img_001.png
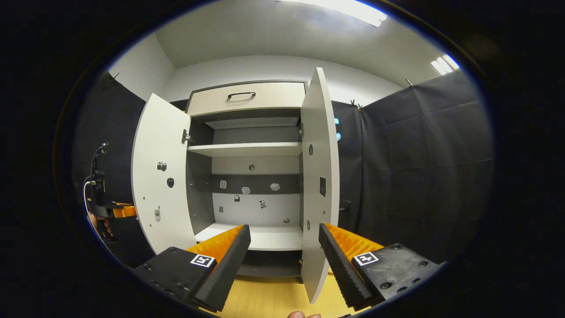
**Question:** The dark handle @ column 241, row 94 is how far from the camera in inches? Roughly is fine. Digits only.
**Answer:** 16

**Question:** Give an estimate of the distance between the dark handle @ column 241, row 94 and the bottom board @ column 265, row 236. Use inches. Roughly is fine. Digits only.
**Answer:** 27

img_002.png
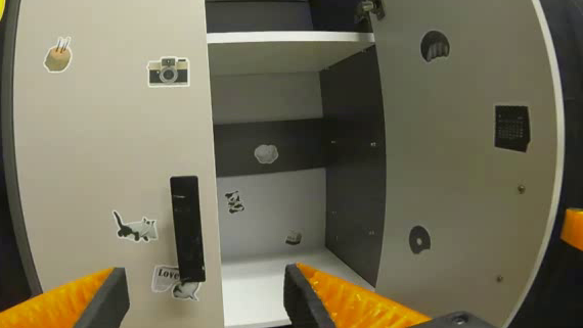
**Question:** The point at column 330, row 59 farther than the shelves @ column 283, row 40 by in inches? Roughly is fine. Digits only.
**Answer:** 6

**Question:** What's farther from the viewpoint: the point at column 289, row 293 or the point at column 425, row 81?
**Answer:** point at column 425, row 81

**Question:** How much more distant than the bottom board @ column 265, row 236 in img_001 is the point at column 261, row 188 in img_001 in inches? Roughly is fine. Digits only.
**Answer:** 5

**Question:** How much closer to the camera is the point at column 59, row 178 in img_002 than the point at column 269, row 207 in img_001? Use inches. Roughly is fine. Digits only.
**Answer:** 14

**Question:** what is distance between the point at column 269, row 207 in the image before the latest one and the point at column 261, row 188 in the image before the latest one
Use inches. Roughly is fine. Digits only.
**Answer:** 5

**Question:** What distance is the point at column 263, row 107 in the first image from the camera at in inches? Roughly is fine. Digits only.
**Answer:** 16

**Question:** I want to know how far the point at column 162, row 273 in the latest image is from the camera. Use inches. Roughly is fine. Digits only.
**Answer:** 15

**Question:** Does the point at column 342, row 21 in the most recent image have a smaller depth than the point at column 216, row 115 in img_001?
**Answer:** No.

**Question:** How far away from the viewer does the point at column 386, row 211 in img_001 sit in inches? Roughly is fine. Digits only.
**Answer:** 23

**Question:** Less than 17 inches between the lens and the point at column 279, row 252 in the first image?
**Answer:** No.

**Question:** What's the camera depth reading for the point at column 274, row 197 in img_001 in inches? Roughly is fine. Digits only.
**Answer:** 27

